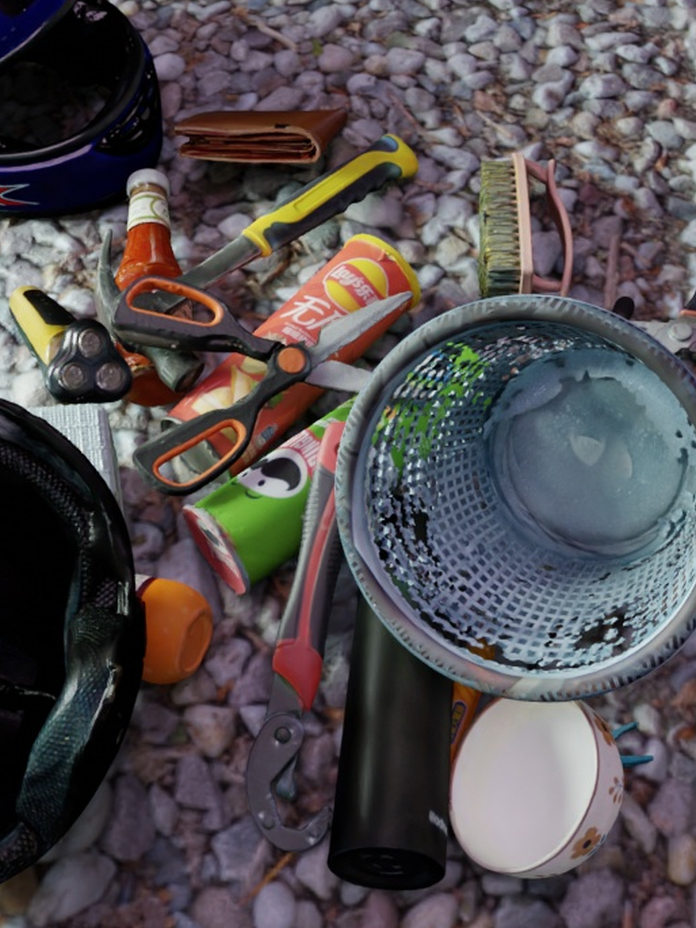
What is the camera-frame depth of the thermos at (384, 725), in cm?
76.6
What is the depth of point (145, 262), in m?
0.93
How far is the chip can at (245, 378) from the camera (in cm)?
90.9
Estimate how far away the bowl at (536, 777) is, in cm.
74.1
